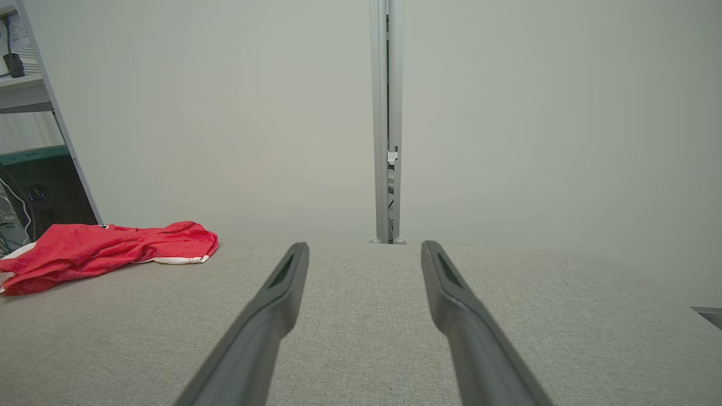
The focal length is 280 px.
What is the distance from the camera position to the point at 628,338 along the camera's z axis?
0.268 metres

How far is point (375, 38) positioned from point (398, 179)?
335 mm

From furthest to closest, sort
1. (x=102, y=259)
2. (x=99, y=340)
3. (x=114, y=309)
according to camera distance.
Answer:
(x=102, y=259) > (x=114, y=309) > (x=99, y=340)

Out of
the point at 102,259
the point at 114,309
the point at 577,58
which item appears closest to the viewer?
the point at 114,309

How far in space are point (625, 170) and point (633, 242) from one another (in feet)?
0.631

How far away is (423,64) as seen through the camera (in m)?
0.630

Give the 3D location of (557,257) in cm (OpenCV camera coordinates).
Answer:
(31.3, 8.7, 44.1)

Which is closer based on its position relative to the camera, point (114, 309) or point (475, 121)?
point (114, 309)

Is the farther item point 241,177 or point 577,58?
point 241,177

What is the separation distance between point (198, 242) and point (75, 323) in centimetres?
20.2

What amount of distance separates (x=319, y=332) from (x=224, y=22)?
0.729m

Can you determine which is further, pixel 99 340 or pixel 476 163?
pixel 476 163

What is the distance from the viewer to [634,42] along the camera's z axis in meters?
0.538

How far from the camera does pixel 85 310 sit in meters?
0.333

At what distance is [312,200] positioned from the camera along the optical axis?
78.1 cm

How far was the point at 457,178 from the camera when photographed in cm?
70.5

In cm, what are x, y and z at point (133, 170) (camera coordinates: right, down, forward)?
(-68.9, -10.1, 83.7)

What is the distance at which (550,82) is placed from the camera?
23.38 inches

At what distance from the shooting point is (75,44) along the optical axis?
72.4cm

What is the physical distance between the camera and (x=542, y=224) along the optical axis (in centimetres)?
70.0

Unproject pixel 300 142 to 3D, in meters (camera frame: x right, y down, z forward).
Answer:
(-0.156, -0.158, 0.731)

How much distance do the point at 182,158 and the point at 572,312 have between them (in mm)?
930

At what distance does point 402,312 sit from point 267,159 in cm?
59.0
